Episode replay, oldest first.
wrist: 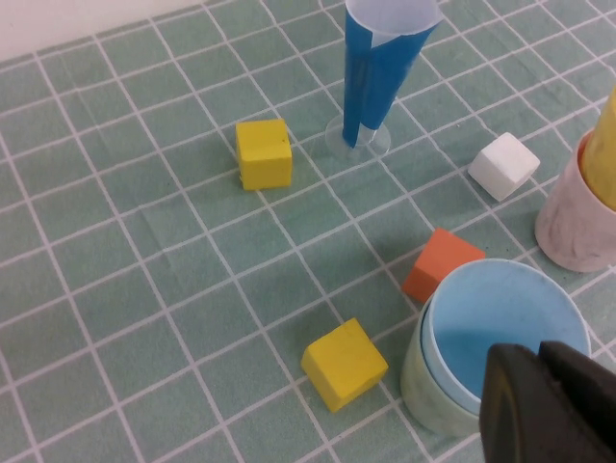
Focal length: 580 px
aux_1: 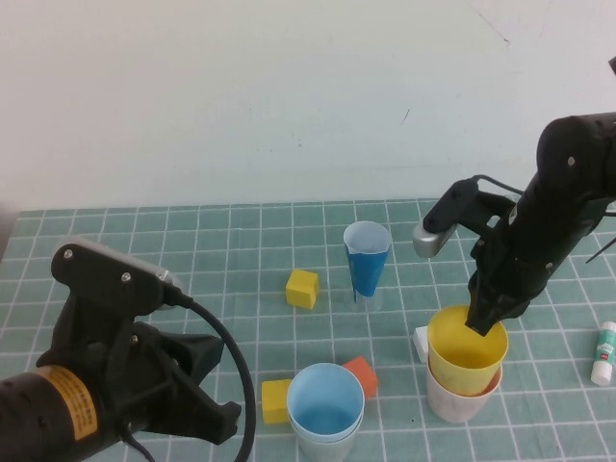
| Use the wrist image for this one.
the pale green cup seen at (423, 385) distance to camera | 31.7 centimetres. |
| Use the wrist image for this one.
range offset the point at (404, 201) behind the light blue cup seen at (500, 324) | 14.6 centimetres. |
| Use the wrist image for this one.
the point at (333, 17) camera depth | 58.1 centimetres. |
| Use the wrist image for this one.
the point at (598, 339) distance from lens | 41.6 centimetres. |
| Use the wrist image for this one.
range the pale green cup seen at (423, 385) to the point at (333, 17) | 39.9 centimetres. |
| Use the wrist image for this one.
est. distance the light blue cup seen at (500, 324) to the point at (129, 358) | 22.9 centimetres. |
